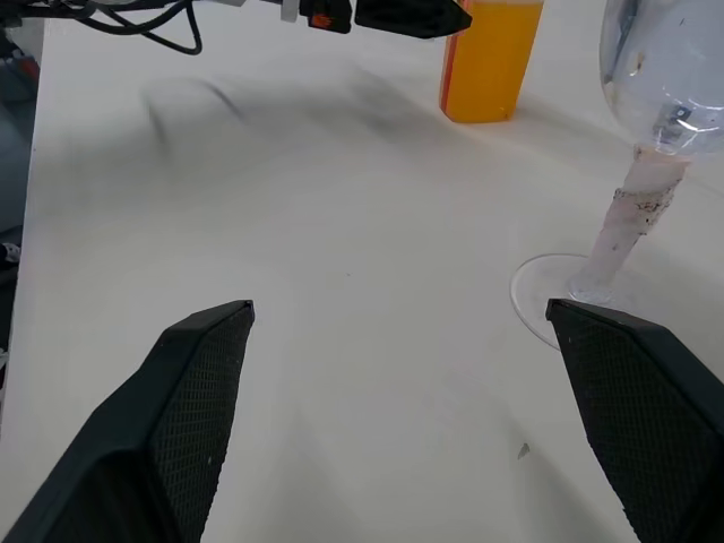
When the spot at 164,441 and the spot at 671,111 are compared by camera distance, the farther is the spot at 671,111.
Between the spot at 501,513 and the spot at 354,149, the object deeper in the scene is the spot at 354,149.
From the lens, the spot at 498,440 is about 15.4 cm away.
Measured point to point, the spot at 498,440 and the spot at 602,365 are 8.3 cm apart.
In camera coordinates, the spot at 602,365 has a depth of 8.2 cm.
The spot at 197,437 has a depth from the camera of 7.0 cm.
